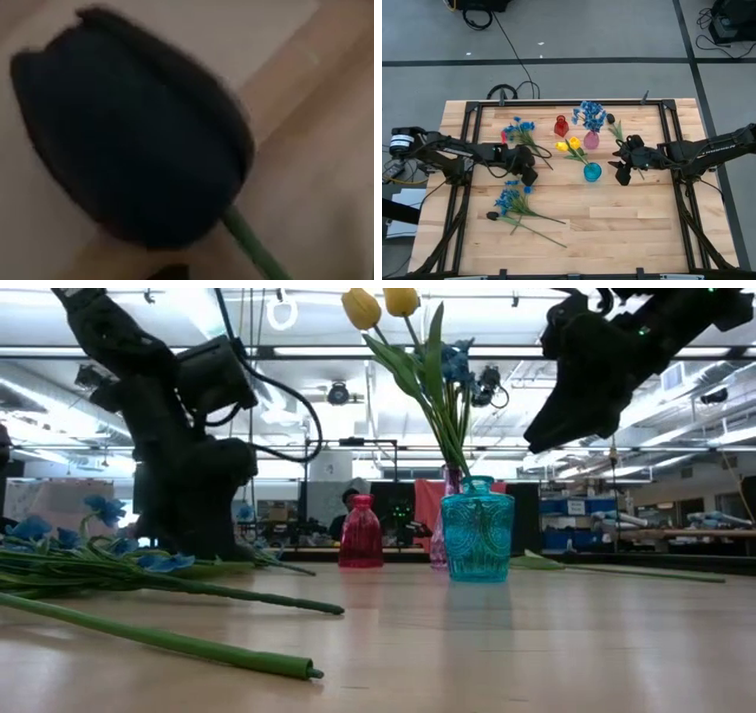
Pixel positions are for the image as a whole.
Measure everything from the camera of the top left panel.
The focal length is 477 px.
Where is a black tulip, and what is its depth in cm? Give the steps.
Pixel: (131, 126)
Edge pixels: (49, 44), (220, 215)
Size in pixels = sqrt((220 - 49)**2 + (215 - 44)**2) = 242 px
Actual size ~ 4.2 cm
Depth = focal length * actual size / size in pixels = 477 * 4.2 / 242 = 8.3 cm
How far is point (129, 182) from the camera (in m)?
0.083
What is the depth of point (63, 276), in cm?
10.4
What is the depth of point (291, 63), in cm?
11.9
